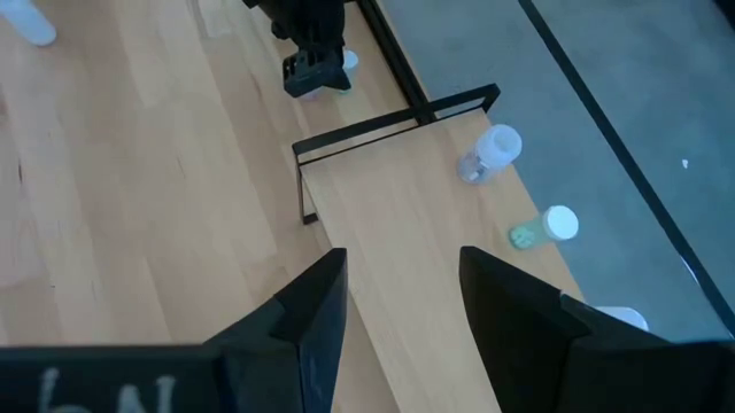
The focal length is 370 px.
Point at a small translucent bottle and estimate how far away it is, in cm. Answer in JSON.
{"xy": [496, 150], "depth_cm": 29.9}
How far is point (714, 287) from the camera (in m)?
1.506
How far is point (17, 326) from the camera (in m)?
0.383
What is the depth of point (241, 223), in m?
0.451
